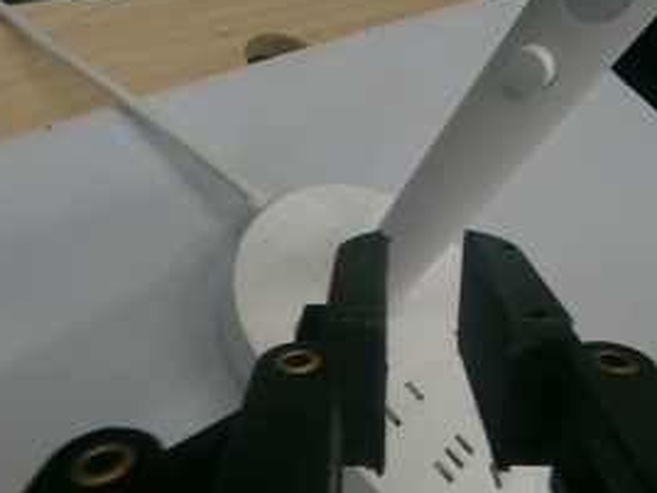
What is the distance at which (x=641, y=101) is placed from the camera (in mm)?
413

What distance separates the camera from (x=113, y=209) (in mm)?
218

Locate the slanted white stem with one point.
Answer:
(469, 158)

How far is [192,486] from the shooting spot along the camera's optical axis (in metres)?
0.064

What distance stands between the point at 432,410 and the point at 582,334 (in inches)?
4.84

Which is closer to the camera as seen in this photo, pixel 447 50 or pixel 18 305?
pixel 18 305

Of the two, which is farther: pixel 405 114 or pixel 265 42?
pixel 265 42

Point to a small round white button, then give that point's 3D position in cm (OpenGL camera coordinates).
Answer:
(530,67), at (4.1, 3.6, -10.3)

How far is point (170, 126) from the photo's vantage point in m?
0.235

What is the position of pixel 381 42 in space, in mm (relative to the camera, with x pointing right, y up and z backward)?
(34, 131, -339)

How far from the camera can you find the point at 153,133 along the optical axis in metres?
0.244

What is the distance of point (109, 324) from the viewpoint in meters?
0.194

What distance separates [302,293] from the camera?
18.8 cm

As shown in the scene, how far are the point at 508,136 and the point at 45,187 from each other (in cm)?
17.8

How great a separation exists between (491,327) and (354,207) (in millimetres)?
137

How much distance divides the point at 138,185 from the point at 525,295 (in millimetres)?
186

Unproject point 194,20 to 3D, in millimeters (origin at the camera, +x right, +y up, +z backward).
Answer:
(-80, 136, -327)

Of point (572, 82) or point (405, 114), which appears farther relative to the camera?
point (405, 114)

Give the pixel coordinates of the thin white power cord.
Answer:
[136, 109]

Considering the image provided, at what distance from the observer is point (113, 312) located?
0.645 feet
